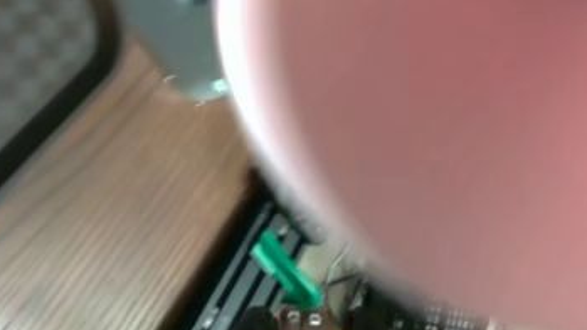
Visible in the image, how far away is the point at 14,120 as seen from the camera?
29.6cm

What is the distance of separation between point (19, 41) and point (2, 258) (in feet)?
0.386

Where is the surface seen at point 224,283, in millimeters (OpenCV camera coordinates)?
(-47, 81, 382)

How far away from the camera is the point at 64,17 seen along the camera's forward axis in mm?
318

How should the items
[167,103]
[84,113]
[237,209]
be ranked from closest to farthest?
[84,113] → [167,103] → [237,209]

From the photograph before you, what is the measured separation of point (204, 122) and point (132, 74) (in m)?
0.065

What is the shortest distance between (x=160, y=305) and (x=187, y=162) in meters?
0.097

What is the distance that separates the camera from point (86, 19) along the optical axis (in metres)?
0.328

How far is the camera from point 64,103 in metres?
0.315

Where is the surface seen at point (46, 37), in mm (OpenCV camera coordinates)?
(-141, -73, 311)

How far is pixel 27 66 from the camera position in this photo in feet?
0.992

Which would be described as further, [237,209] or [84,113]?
[237,209]

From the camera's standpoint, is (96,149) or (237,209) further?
(237,209)

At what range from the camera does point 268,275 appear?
41.0cm

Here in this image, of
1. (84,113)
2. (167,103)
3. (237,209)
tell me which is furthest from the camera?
(237,209)

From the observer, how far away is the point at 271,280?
0.413 meters

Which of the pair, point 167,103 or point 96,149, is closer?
point 96,149

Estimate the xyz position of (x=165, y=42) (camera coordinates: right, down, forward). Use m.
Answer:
(-0.082, -0.078, 0.350)

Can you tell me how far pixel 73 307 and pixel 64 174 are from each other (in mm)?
77

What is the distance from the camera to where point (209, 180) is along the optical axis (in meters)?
0.397

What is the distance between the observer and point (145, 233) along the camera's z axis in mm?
357

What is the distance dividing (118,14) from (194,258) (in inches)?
6.68

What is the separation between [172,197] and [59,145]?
0.084 m
